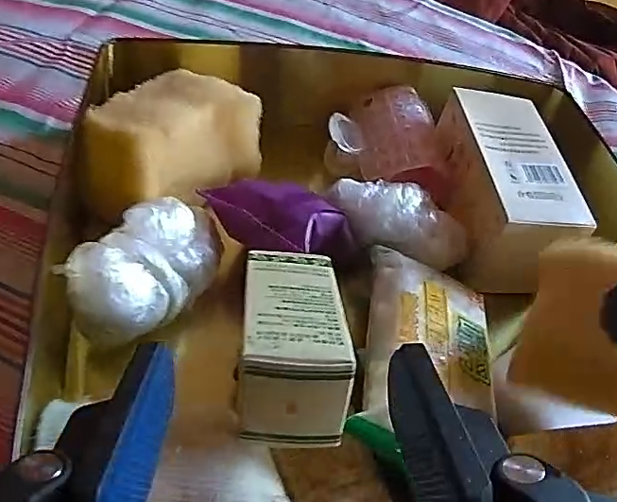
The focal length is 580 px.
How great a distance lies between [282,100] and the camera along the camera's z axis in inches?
12.37

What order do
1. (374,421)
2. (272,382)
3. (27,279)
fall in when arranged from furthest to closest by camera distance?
1. (27,279)
2. (374,421)
3. (272,382)

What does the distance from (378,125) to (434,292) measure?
0.368 ft

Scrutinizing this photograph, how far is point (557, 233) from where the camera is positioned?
24.4 centimetres

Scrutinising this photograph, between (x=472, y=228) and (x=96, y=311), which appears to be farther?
(x=472, y=228)

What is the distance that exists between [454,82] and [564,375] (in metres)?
0.200

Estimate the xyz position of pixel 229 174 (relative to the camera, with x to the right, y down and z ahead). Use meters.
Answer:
(-0.037, -0.036, 0.272)

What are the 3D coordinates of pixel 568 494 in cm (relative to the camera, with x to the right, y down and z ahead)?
(3.7, 3.6, 7.3)

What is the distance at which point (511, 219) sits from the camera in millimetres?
237

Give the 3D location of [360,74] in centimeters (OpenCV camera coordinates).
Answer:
(2.9, -9.7, 31.1)

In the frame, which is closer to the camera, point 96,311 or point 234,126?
point 96,311

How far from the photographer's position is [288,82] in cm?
30.7

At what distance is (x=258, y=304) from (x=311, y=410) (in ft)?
0.104

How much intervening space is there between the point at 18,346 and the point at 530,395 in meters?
0.191

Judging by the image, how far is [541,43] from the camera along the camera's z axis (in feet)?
1.813

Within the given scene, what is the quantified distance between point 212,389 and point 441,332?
0.089 m

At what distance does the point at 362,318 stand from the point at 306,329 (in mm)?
92

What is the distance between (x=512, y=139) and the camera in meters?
0.276

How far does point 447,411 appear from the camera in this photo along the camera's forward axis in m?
0.098

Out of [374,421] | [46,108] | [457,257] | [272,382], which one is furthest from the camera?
[46,108]

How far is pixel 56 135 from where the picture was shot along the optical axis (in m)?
0.287

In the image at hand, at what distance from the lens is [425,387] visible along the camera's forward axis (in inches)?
4.18

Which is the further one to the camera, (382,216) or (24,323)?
(382,216)
